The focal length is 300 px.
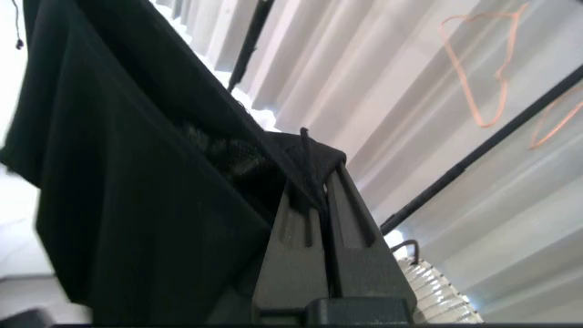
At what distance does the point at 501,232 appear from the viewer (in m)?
1.20

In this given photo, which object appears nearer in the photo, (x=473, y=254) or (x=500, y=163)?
(x=500, y=163)

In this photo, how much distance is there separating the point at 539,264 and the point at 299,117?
1230mm

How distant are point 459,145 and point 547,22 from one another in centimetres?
46.9

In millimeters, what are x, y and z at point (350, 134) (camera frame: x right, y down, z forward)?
(293, -151, 1443)

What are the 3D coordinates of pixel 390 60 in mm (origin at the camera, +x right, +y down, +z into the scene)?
(417, -438, 1222)

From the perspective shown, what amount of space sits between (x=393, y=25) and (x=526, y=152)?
2.264 feet

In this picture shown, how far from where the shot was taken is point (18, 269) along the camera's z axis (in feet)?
2.55

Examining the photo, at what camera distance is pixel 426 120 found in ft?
3.97

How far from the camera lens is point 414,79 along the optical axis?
1186mm

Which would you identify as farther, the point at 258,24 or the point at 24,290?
the point at 258,24

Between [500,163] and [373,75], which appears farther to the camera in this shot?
[373,75]

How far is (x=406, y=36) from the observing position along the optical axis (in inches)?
45.46

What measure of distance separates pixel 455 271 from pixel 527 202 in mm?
457

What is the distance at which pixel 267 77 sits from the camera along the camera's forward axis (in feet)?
5.21

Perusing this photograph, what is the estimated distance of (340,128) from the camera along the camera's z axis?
1.47m

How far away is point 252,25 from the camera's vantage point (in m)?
0.89

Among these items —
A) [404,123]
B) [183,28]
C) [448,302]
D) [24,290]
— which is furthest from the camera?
[183,28]

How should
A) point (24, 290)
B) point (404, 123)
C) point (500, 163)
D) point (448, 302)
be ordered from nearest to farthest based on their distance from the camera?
point (24, 290)
point (448, 302)
point (500, 163)
point (404, 123)

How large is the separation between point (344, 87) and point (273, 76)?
1.367 feet

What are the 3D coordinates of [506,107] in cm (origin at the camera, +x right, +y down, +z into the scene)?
(77.2, -20.8, 103.7)

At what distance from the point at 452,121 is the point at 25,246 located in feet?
4.88

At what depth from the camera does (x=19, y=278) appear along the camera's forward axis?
59.4cm
